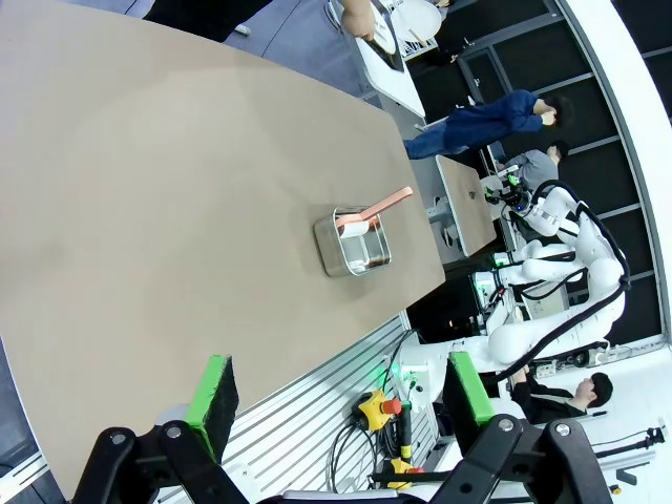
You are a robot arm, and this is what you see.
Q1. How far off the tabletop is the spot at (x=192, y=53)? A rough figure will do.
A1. 0 cm

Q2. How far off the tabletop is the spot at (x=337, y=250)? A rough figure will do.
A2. 4 cm

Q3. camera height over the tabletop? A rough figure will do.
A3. 39 cm

